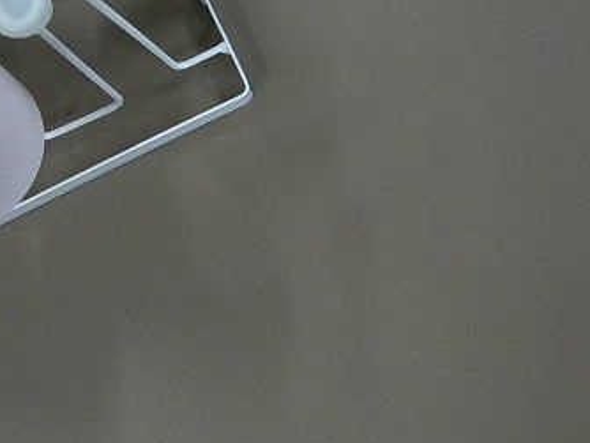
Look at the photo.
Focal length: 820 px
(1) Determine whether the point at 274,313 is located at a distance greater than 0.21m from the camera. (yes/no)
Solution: Yes.
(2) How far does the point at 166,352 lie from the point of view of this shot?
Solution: Approx. 0.386m.
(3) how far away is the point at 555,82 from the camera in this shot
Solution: Approx. 0.387m.
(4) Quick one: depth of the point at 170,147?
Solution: Approx. 0.394m.
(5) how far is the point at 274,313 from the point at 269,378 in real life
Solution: Approx. 0.030m.
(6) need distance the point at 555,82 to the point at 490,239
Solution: Approx. 0.082m.
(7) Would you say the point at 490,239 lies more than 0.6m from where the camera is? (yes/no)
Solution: No.
